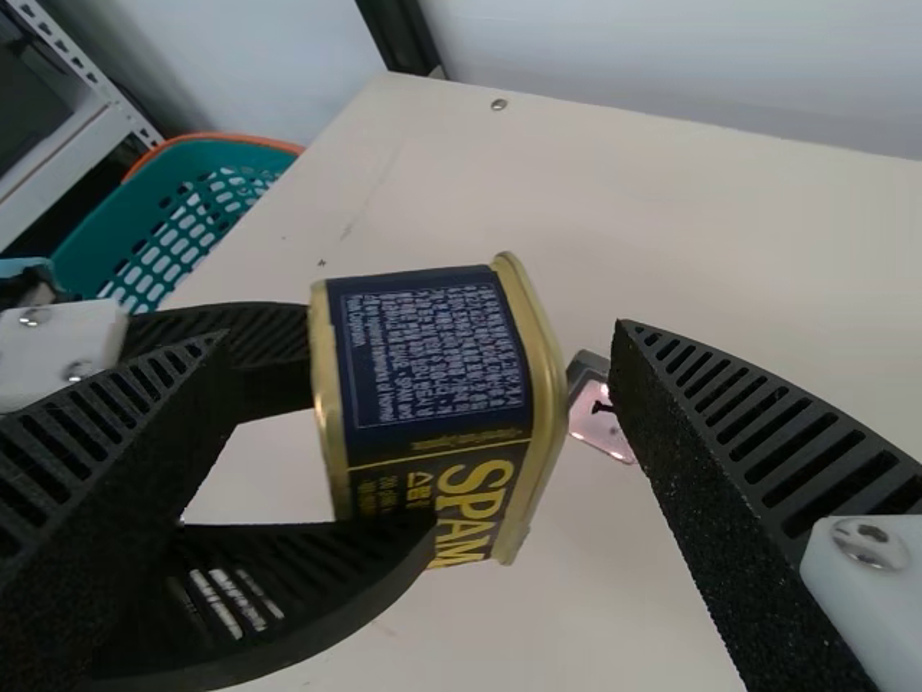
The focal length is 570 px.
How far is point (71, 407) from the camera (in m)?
0.09
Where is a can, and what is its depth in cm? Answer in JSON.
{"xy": [440, 381], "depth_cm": 11.9}
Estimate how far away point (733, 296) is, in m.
0.34
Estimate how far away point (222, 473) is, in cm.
39.9
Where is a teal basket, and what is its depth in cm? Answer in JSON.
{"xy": [151, 231], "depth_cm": 70.9}
